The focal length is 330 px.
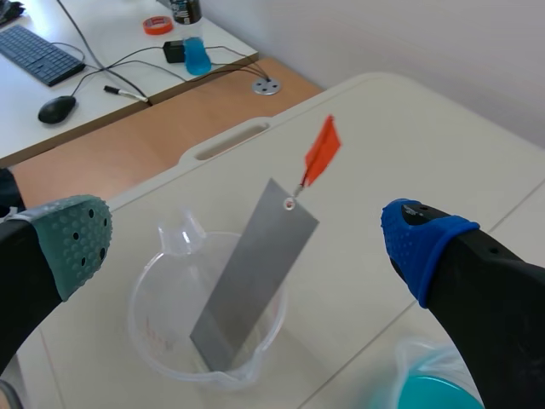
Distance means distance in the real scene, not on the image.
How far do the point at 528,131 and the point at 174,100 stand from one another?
2.404ft

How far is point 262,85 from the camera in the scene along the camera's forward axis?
2.810 ft

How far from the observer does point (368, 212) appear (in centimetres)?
34.1

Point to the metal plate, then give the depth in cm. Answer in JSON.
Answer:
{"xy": [254, 275], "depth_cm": 20.8}

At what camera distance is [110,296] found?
0.29m

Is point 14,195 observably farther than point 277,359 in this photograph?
Yes

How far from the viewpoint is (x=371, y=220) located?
335 millimetres

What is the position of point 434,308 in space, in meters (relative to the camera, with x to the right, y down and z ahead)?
(0.044, 0.029, 0.092)

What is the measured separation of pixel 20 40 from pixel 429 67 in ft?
3.76

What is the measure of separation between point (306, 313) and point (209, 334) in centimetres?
8.2

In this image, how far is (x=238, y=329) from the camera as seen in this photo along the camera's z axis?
22.0cm

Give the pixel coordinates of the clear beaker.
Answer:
(150, 316)

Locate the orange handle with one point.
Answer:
(322, 151)

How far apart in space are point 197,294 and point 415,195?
24.1 centimetres

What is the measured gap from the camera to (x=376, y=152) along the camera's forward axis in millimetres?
393

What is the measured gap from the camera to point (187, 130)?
75.2cm

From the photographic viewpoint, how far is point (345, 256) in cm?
31.1

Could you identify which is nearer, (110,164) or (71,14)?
(110,164)

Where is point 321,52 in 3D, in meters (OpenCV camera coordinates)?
(0.104, -0.354, 0.785)

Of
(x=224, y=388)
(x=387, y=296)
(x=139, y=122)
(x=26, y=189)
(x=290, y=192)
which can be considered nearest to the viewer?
(x=224, y=388)
